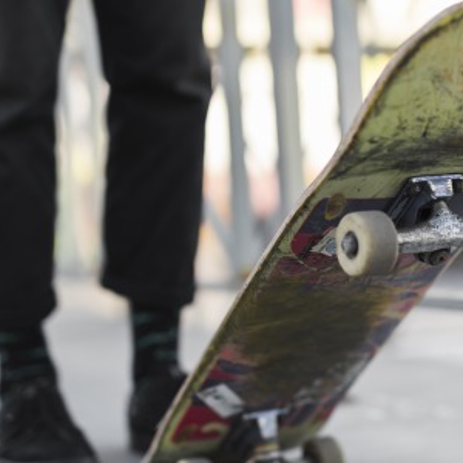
The camera sees the skateboard truck at (439, 229) at a depth of 4.3 ft.
Ranking the skateboard wheel at (366, 244) and the sock at (155, 340) by depth, the farther comes out as the sock.
